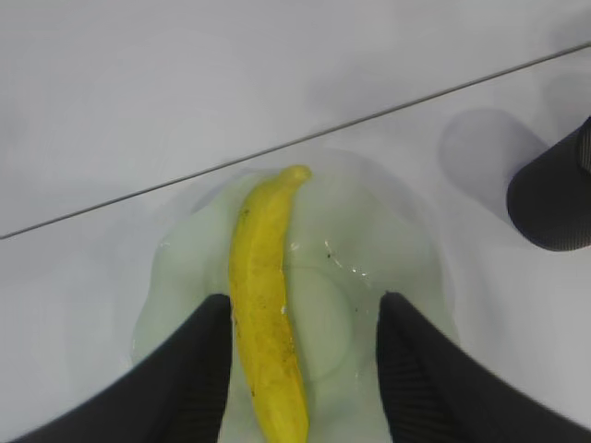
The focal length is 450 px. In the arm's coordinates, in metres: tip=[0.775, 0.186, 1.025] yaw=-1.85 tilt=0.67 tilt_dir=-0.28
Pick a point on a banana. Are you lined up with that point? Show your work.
Banana: at (263, 305)
Where the gripper would land if it went straight down: (298, 341)
Offset right in the picture ≈ -0.025 m
Offset up in the picture ≈ 0.024 m
Picture right, in the arm's axes = (cos(yaw), sin(yaw)) = (cos(-1.85), sin(-1.85)) = (-0.276, -0.961)
Picture up, in the arm's axes = (-sin(yaw), cos(yaw)) = (0.961, -0.276)
Move = offset right * picture right + offset up * picture up = -0.025 * (-0.276, -0.961) + 0.024 * (0.961, -0.276) = (0.030, 0.017) m
New position = tip + move = (0.775, 0.186) + (0.030, 0.017) = (0.805, 0.203) m
Distance to move = sqrt(0.030^2 + 0.017^2) = 0.034 m
Lined up (within 0.02 m)? 0.034 >= 0.02, so no
